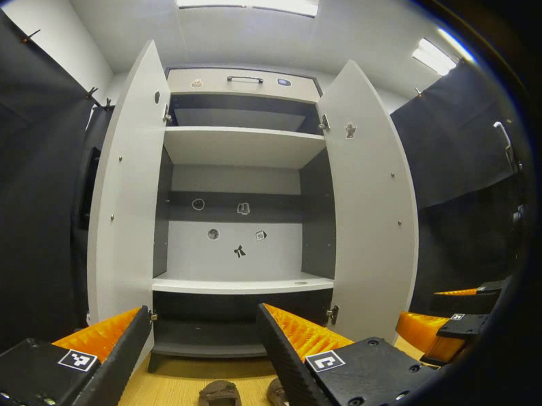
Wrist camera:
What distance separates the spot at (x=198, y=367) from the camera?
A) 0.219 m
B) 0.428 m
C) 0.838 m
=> B) 0.428 m
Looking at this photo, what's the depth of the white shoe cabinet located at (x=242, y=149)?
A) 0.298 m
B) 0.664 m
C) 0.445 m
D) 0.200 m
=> B) 0.664 m
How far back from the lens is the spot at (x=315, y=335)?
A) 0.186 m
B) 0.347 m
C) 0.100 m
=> C) 0.100 m
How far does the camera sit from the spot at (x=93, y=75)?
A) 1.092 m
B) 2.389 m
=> A) 1.092 m
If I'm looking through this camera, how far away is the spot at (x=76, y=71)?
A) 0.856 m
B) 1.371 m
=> A) 0.856 m
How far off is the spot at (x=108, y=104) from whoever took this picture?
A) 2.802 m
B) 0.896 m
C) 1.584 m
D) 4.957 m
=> B) 0.896 m
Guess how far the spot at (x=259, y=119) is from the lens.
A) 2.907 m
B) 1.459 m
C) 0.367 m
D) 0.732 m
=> D) 0.732 m
